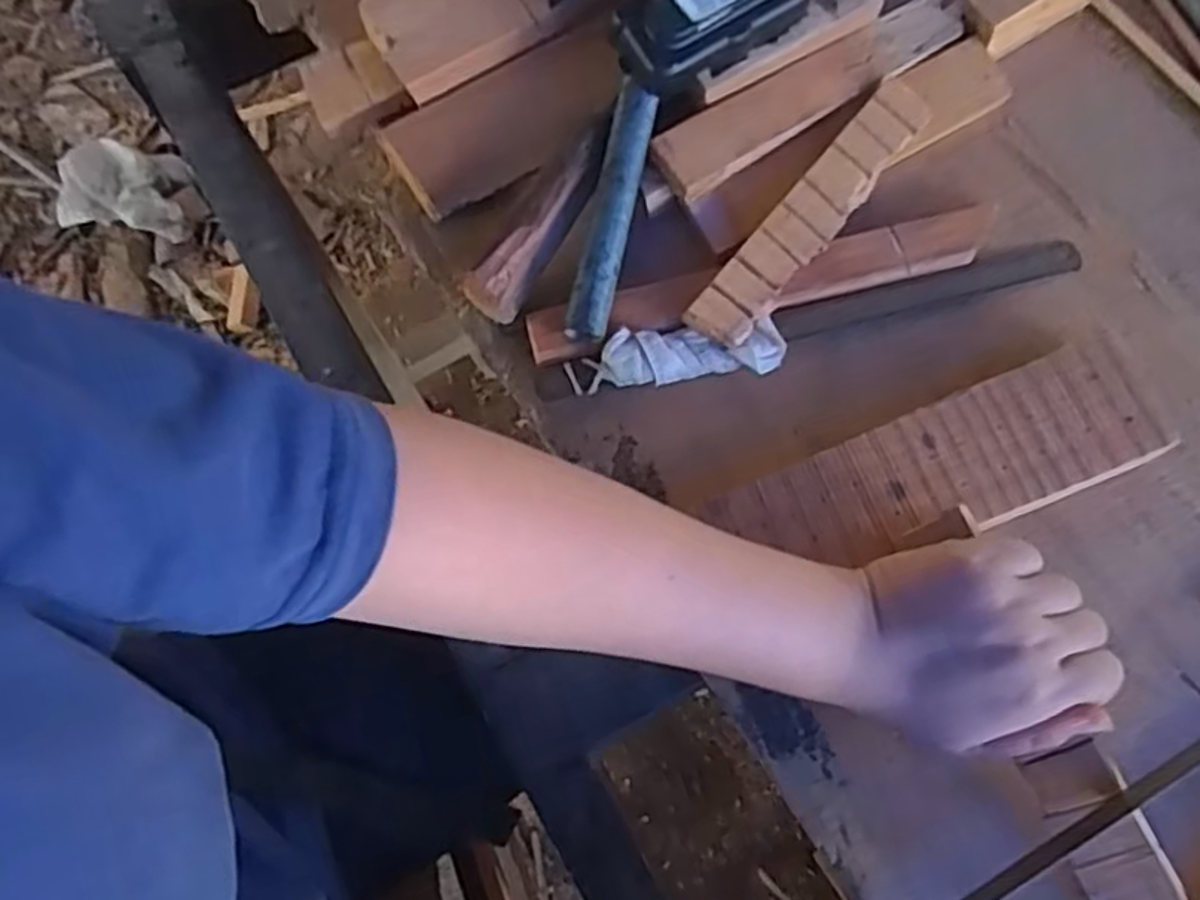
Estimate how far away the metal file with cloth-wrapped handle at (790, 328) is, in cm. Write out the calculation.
Edges: (570, 380), (1079, 270)
Actual size ≈ 27.4 cm
Size in the image = √((1079 − 570)² + (380 − 270)²) = 521 px
Focal length ≈ 880 px
Depth = focal length × actual size / size in the image = 880 × 27.4 / 521 = 46.3 cm
